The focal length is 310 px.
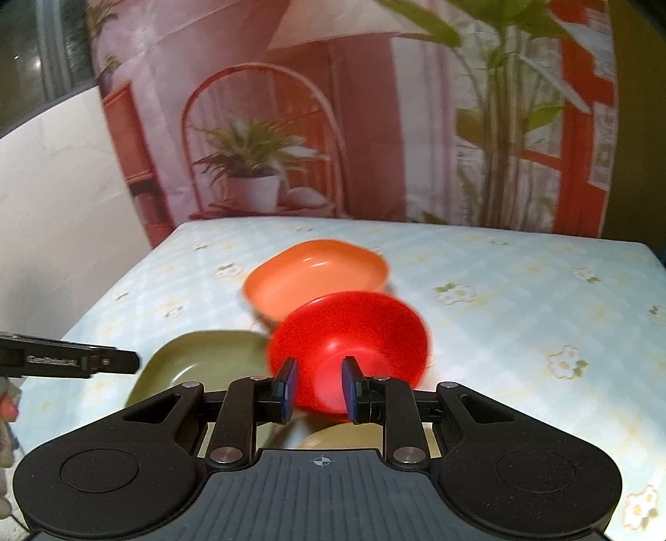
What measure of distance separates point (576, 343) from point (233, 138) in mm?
708

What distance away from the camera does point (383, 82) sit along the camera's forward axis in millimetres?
433

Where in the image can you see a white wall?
(54, 200)

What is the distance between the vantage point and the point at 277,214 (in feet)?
2.264

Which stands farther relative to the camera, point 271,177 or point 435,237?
point 271,177

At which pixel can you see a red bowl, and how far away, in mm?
(350, 337), 281 mm

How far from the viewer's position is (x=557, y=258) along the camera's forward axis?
35.2 centimetres

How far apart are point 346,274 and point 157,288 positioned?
0.996 ft

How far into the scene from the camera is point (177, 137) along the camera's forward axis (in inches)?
26.02

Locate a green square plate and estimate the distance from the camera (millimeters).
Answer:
(200, 360), 303 millimeters

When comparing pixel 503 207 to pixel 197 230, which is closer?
pixel 503 207

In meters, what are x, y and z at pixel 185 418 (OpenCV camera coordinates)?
(-0.034, 0.032, 0.068)

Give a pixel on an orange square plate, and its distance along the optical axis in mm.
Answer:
(314, 277), 392 mm

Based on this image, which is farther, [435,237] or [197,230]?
[197,230]

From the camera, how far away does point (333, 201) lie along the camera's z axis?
62.9 centimetres

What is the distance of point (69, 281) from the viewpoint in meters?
0.902

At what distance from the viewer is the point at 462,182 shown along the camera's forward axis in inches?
19.35

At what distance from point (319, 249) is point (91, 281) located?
105.2 centimetres

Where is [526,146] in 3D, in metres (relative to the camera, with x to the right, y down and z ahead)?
(0.342, -0.240, 0.392)

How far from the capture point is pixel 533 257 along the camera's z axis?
14.32 inches

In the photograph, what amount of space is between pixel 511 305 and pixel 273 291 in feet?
0.928
